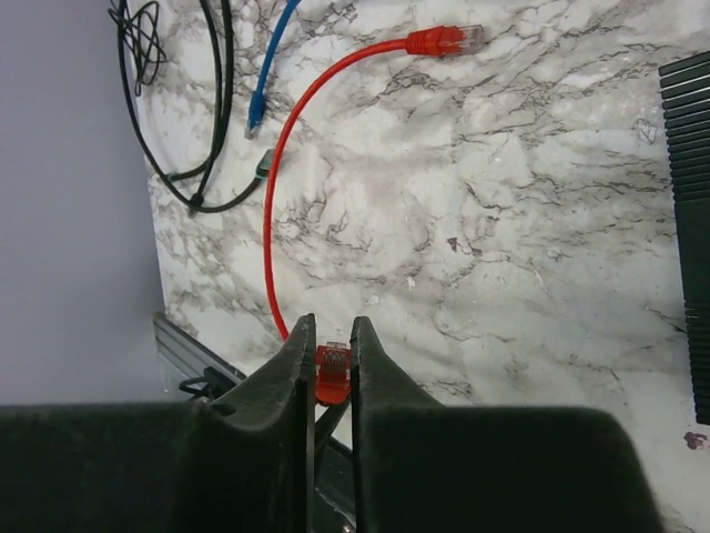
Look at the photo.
The 3D distance between the spot at (427, 241) and the spot at (58, 265) comes to 56.7 centimetres.
distance from the spot at (353, 264) to the spot at (417, 376) is roughly 9.7 centimetres
In this image, the depth of the spot at (353, 264) is roughly 34.0 centimetres.
